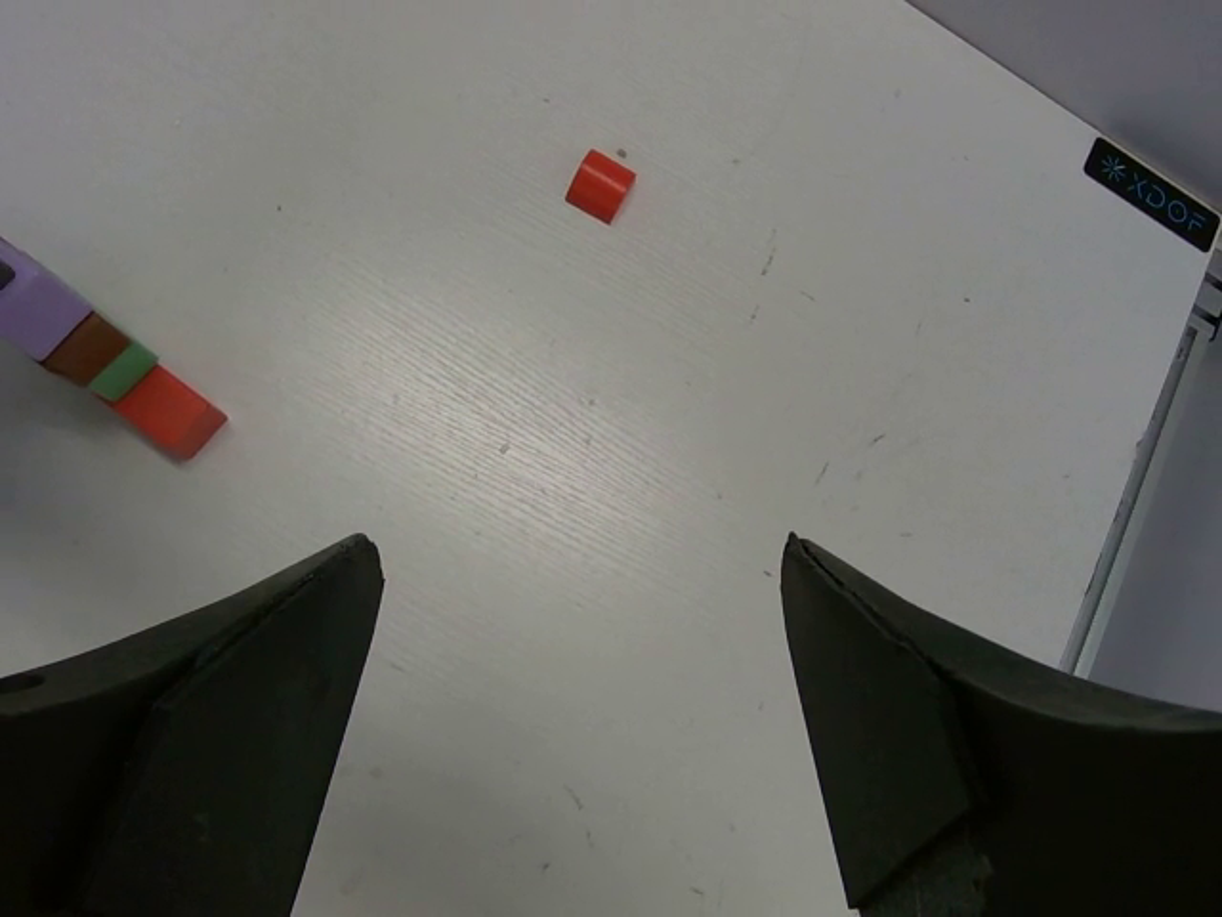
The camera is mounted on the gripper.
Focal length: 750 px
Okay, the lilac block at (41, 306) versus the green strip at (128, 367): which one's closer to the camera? It looks like the lilac block is nearer.
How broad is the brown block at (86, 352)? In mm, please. Around 28 mm, I'd say.
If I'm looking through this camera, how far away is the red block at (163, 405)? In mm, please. That's 362 mm.
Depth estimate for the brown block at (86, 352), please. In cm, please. The brown block at (86, 352) sits about 31.6 cm away.
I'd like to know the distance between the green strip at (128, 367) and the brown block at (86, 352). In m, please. Close to 0.032 m.
